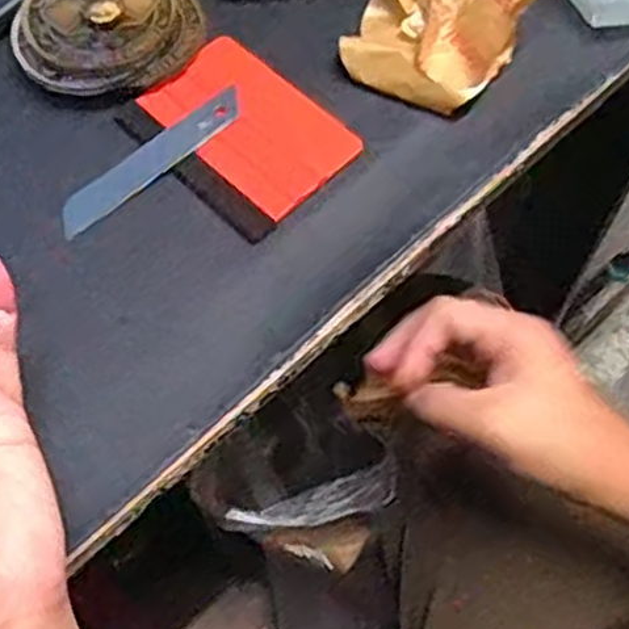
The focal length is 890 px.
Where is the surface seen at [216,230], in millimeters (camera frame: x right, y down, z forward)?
(-45, -38, 399)

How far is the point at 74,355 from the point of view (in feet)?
1.229

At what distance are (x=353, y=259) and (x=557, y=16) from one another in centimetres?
16.6

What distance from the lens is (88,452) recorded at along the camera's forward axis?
35.2 cm

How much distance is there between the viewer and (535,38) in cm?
43.5

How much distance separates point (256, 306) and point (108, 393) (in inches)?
2.88

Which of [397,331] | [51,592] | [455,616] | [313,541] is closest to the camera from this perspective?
[51,592]

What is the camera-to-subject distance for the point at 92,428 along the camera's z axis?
358mm

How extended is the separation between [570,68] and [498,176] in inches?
2.75

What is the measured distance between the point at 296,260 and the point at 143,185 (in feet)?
0.269

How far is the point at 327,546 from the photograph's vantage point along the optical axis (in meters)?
0.583

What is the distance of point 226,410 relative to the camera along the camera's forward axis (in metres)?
0.368

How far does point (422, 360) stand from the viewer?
1.419 ft

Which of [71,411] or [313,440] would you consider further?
[313,440]

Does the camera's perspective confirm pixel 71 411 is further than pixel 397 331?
No

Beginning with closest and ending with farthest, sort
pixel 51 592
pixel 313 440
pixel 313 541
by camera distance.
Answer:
1. pixel 51 592
2. pixel 313 541
3. pixel 313 440

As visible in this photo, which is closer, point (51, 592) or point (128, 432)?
point (51, 592)

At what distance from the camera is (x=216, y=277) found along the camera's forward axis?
39.1 cm

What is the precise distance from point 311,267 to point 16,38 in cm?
18.8

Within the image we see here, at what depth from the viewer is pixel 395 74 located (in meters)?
0.423

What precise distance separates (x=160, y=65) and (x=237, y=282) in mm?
122

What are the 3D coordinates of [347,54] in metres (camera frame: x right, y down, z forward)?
(0.015, -0.124, 0.428)

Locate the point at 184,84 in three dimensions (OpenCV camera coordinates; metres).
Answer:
(-0.064, -0.112, 0.432)
